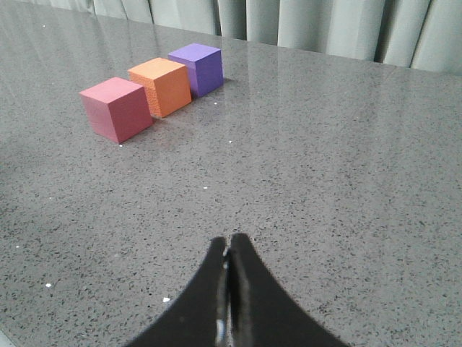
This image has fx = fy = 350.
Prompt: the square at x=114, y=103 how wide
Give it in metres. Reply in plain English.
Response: The real-world width of the square at x=114, y=103 is close to 0.08m.

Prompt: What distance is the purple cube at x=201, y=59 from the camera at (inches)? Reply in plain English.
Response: The estimated depth of the purple cube at x=201, y=59 from the camera is 21in.

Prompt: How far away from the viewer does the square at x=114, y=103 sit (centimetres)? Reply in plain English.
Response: From the lens, the square at x=114, y=103 is about 44cm away.

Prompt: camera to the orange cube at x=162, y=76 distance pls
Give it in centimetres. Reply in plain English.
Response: The z-distance from the camera to the orange cube at x=162, y=76 is 49cm.

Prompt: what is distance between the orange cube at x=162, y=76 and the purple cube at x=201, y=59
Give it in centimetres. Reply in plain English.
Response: The estimated distance from the purple cube at x=201, y=59 to the orange cube at x=162, y=76 is 7cm.

